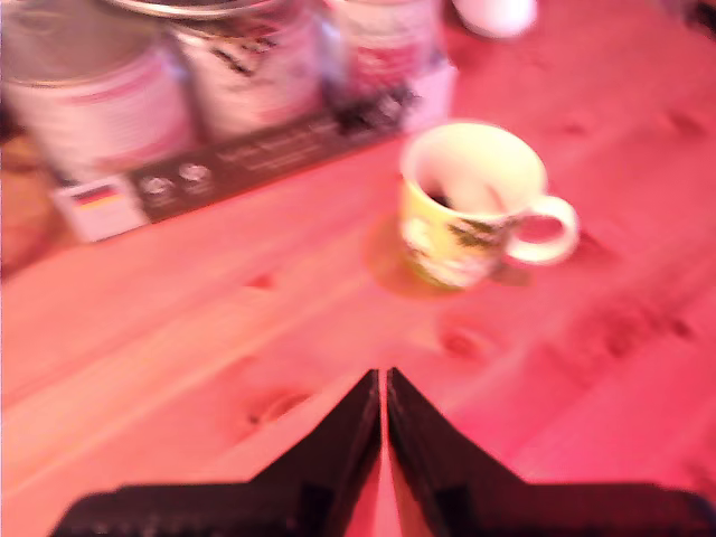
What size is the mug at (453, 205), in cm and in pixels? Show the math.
Real size ≈ 9.3 cm
Opposite edges: (399, 221), (546, 180)
Size in pixels = √((546 - 399)² + (221 - 180)²) = 153 px
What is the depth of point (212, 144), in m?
0.342
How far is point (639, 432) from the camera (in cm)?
29.6
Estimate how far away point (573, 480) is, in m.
0.278
